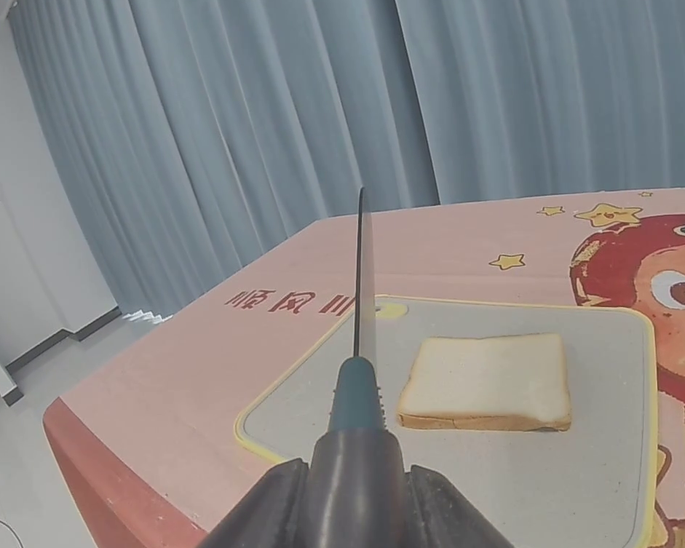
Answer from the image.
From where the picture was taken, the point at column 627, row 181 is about 82.8 centimetres away.
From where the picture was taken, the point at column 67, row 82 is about 200.5 centimetres away.
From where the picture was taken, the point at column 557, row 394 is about 18.8 centimetres away.
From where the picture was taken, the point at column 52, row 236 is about 272.2 centimetres away.
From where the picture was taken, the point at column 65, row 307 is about 284.1 centimetres away.
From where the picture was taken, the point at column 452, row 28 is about 88.9 centimetres away.
